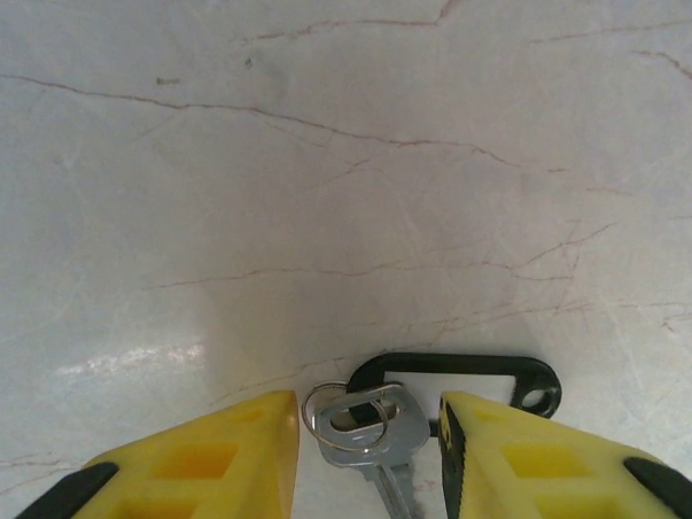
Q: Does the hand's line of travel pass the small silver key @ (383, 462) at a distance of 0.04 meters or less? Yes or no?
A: Yes.
